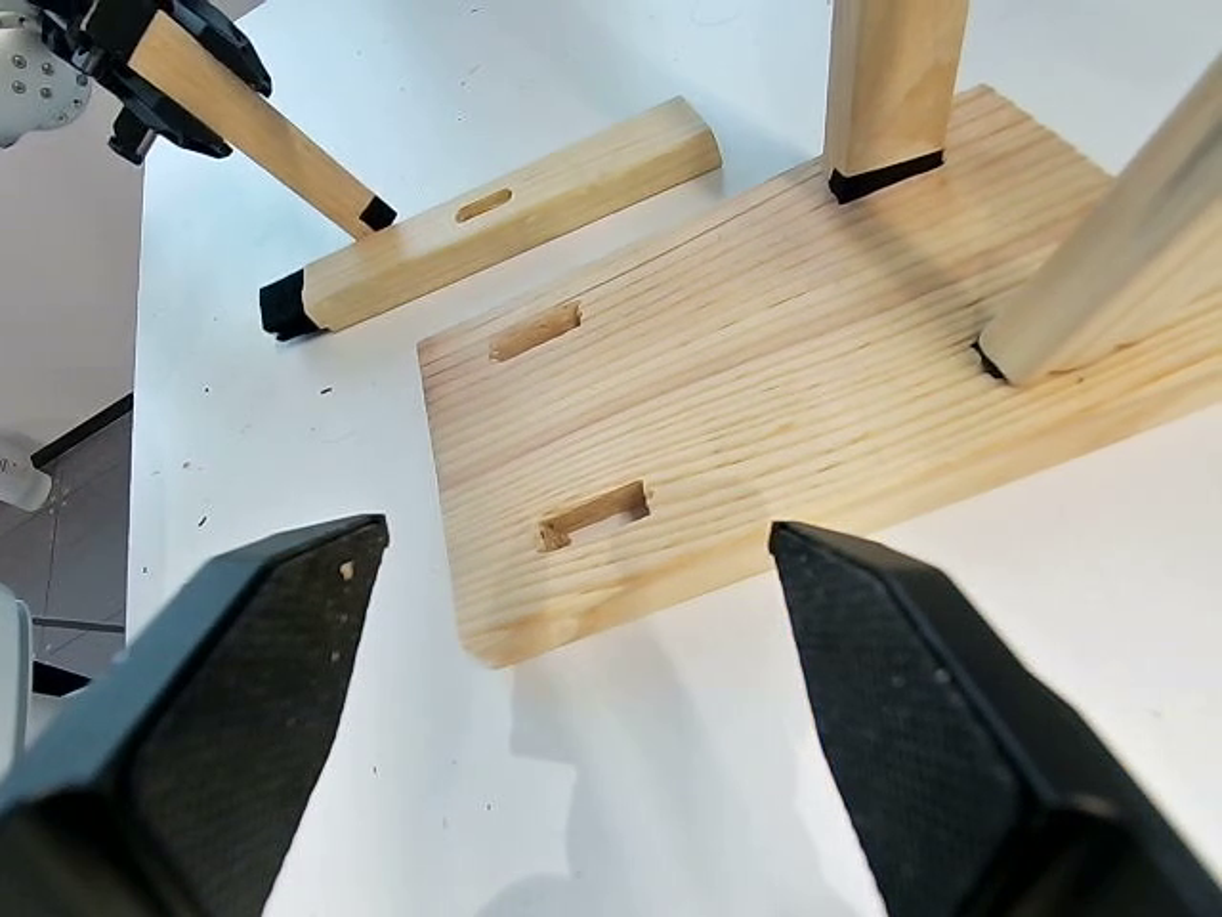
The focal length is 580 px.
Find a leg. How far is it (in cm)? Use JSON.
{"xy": [892, 46], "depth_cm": 16.6}
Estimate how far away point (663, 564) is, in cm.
16.5
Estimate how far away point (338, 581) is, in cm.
8.7
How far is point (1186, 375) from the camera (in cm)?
14.6
